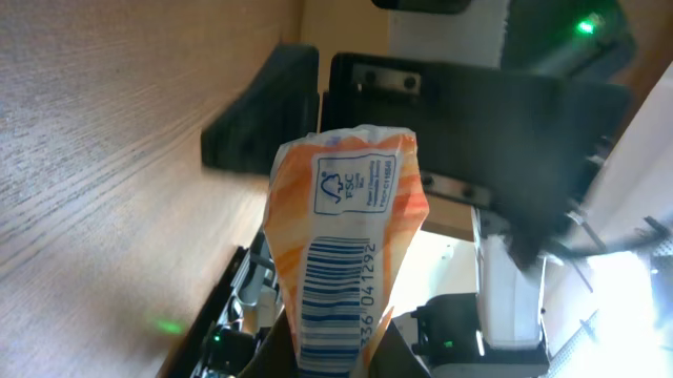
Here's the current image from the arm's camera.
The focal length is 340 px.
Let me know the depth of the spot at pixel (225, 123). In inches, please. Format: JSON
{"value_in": 4.5}
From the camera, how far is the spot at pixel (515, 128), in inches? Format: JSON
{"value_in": 5.3}
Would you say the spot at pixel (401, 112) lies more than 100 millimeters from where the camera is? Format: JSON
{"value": true}
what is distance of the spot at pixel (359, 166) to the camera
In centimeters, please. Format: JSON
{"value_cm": 7.1}
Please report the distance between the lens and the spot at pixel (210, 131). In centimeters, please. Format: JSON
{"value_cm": 11.0}
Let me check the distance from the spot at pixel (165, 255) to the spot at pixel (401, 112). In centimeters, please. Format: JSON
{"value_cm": 32.3}
